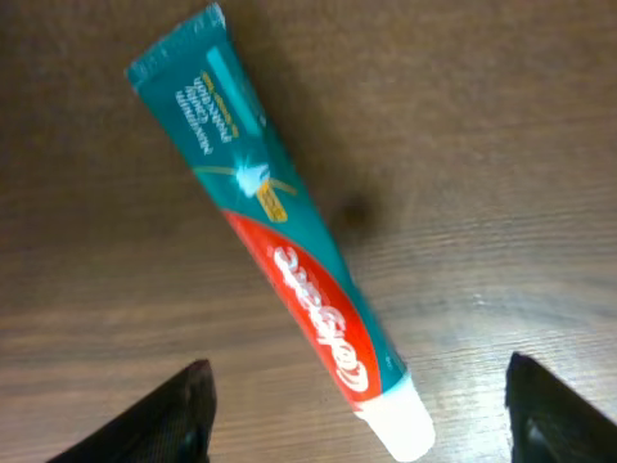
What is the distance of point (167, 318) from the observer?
0.467 ft

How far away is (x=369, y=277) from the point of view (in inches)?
5.43

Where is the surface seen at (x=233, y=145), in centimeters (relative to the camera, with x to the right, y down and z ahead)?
(-2.1, -2.4, 11.9)

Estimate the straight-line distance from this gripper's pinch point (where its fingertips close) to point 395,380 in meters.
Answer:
0.034

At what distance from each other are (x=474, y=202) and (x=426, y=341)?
0.163 feet

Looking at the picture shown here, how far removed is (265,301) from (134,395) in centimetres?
5.6

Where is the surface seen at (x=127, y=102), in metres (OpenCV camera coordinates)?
(-0.055, -0.040, 0.132)

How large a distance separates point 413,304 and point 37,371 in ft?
0.418

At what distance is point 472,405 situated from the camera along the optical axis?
14.3 centimetres

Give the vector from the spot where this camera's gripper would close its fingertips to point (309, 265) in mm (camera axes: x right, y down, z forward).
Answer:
(-8, -25, 24)

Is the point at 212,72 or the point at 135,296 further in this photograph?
the point at 135,296

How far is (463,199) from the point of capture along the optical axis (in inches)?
5.21

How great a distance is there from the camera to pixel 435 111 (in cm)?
12.9

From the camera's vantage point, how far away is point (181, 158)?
134 millimetres

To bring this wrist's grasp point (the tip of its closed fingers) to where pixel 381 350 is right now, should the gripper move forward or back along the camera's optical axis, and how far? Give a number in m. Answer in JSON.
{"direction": "forward", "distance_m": 0.027}

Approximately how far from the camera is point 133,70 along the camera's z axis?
5.00 inches

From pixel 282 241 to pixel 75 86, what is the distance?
0.080 meters

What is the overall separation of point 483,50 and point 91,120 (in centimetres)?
12.3

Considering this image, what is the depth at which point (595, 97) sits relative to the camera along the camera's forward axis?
0.126 meters

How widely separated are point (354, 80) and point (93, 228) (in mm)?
95

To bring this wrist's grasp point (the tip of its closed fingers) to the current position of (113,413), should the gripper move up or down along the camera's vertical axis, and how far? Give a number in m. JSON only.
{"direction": "down", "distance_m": 0.028}

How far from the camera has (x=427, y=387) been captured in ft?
0.467

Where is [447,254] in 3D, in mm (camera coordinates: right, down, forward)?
(47, 7, 135)

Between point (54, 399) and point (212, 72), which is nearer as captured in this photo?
point (212, 72)
